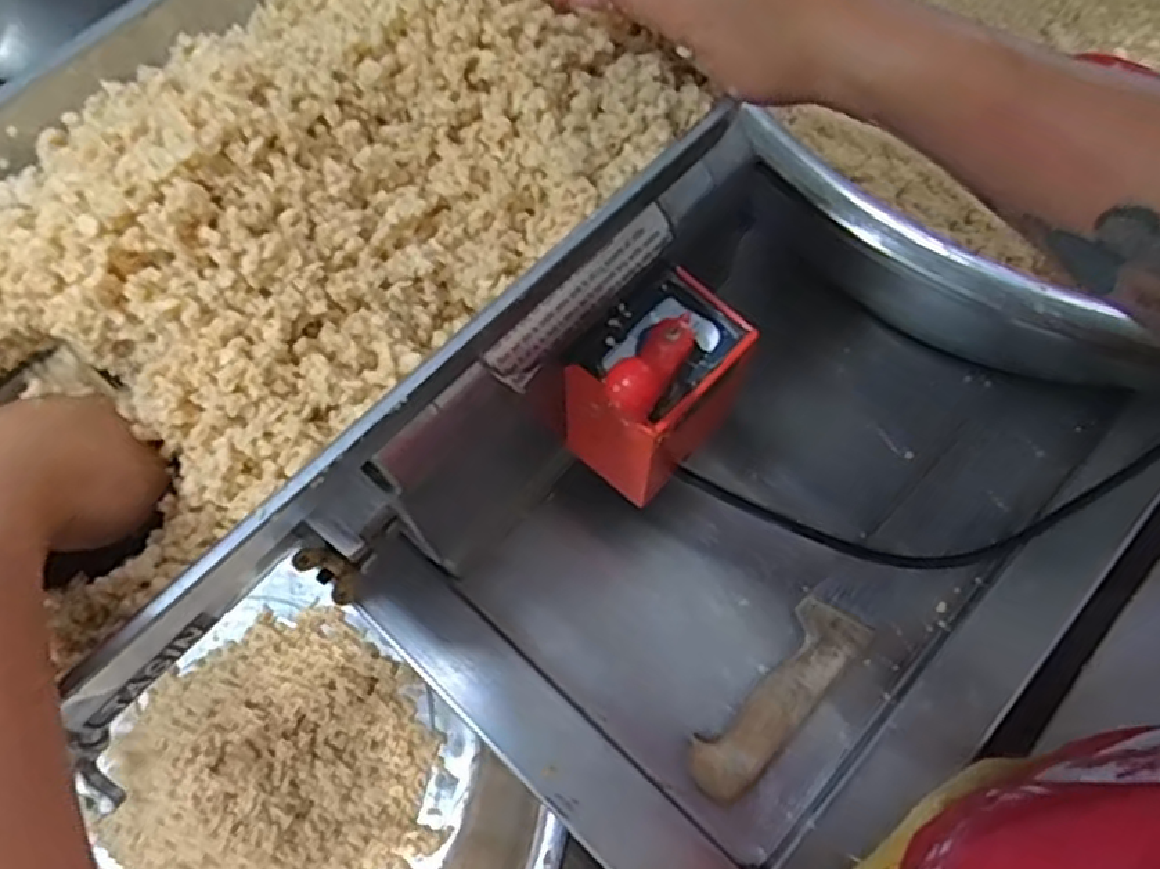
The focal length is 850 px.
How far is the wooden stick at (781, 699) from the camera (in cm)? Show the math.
Edge pixels: (843, 611), (697, 788)
Actual span ≈ 13.2 cm
Apparent span = √((843 - 697)² + (788 - 611)²) = 229 px
Distance = focal length · actual span / apparent span = 850 · 13.2 / 229 = 49.0 cm
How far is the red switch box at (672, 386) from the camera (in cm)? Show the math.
Edge pixels: (725, 302), (582, 463)
Actual span ≈ 10.8 cm
Apparent span = √((725 - 582)² + (463 - 302)²) = 215 px
Distance = focal length · actual span / apparent span = 850 · 10.8 / 215 = 42.7 cm
